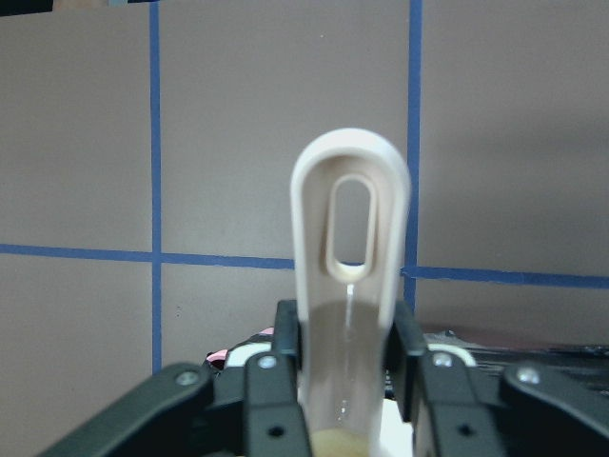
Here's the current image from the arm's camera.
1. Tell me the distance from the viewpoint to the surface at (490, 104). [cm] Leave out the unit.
33.5
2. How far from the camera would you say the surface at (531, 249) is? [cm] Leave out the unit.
33.2
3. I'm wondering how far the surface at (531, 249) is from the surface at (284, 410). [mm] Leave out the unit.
301
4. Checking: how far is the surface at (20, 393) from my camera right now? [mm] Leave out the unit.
441
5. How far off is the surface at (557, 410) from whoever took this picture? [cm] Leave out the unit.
9.2
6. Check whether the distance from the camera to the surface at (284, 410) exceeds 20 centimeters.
no
